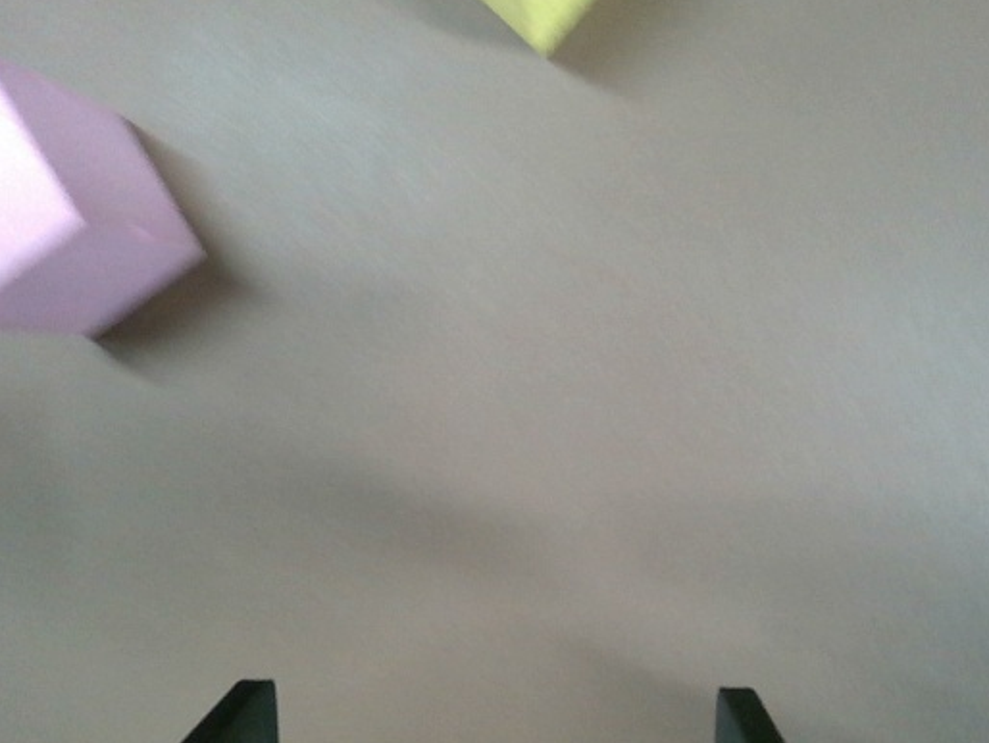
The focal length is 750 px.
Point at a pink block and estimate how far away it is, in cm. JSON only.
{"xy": [52, 224], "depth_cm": 21.7}
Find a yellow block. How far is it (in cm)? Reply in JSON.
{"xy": [541, 6], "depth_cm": 23.5}
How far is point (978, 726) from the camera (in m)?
0.27
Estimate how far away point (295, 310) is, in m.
0.28
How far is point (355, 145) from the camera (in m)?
0.27
